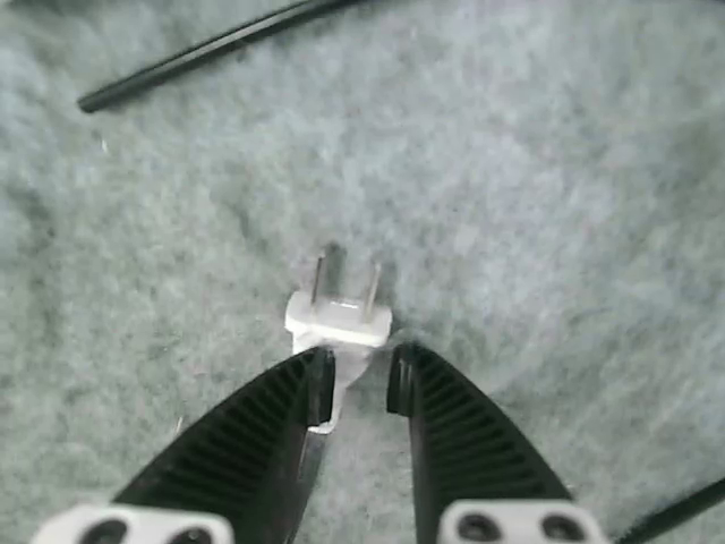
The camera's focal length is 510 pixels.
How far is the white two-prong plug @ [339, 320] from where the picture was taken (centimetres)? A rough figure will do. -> Its depth is about 12 centimetres.
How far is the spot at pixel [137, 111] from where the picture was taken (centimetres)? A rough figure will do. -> Its depth is about 10 centimetres.
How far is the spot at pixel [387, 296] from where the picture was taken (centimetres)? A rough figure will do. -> Its depth is about 12 centimetres.
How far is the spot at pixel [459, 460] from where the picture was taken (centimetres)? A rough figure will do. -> Its depth is about 9 centimetres.
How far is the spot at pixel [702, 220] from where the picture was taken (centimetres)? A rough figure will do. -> Its depth is about 11 centimetres.
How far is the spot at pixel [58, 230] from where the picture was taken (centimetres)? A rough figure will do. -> Its depth is about 12 centimetres.
